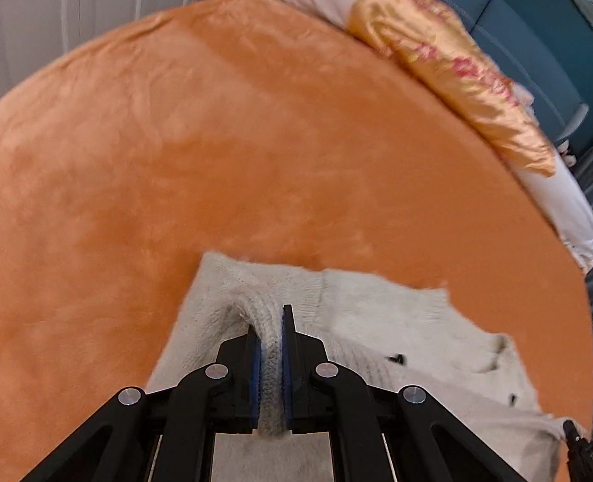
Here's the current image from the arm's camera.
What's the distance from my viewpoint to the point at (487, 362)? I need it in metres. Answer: Estimated at 0.231 m.
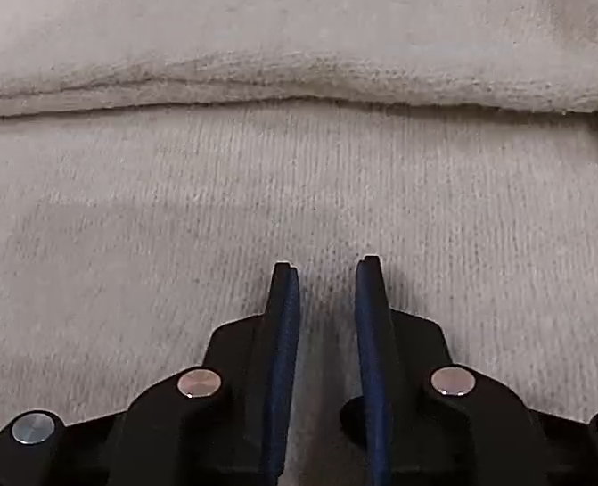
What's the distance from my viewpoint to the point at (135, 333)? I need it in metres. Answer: Estimated at 0.126 m.
